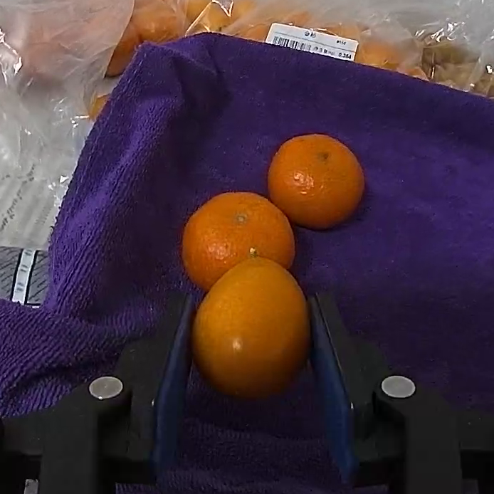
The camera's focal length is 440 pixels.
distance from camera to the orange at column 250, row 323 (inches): 4
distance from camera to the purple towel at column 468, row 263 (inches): 7
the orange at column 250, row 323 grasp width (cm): 3
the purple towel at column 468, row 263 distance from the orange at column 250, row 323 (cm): 13
